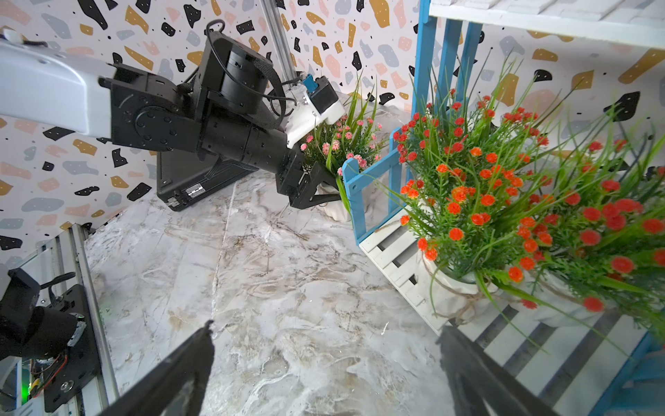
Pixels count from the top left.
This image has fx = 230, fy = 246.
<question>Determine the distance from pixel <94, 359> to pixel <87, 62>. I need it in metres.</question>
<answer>approx 0.40m</answer>
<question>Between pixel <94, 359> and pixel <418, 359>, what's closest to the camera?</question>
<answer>Pixel <418, 359> is closer.</answer>
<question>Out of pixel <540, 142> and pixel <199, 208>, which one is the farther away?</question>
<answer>Probably pixel <199, 208>.</answer>
